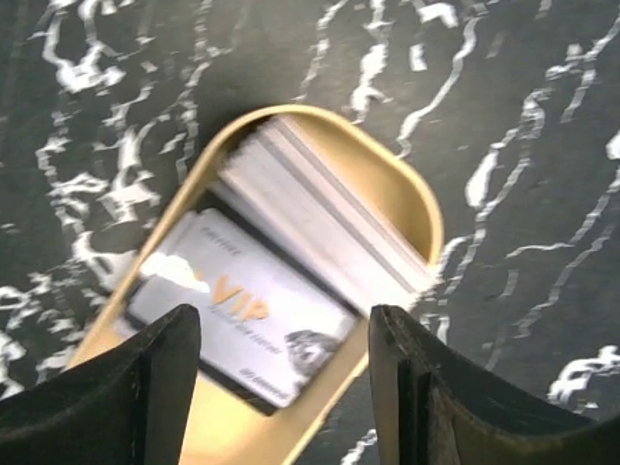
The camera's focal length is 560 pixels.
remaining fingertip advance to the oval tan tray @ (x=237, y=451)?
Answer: 1.7 centimetres
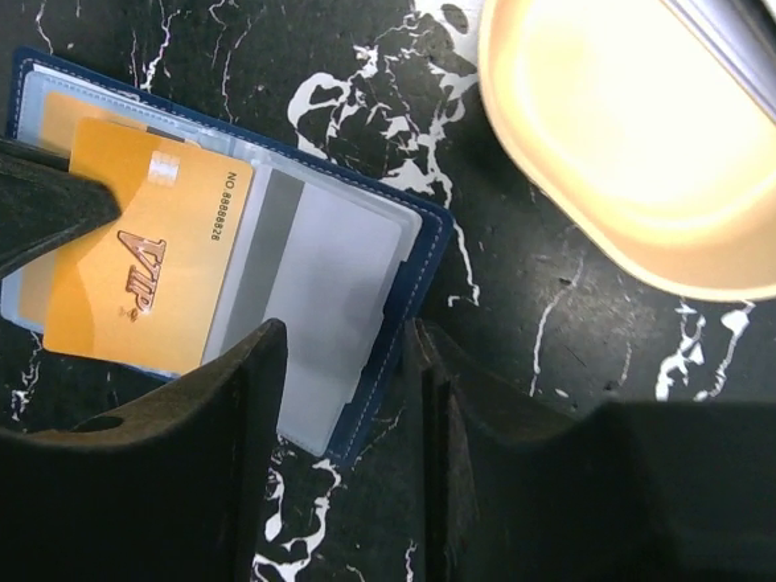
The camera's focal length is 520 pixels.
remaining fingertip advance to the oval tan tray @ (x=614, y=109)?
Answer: 4.3 centimetres
